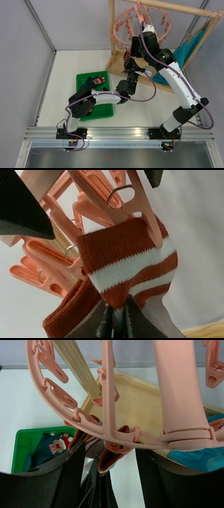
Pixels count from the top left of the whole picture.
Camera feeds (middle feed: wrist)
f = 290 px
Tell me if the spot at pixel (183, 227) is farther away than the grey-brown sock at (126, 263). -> Yes
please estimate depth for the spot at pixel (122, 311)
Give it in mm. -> It's roughly 123 mm from the lens.
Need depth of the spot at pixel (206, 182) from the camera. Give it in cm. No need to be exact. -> It's 52 cm away.
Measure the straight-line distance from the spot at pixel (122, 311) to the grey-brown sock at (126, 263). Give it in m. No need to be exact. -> 0.02 m or so.
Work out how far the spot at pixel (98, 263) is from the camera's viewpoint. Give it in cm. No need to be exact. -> The camera is 13 cm from the spot at pixel (98, 263).
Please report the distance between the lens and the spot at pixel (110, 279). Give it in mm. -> It's 126 mm away.
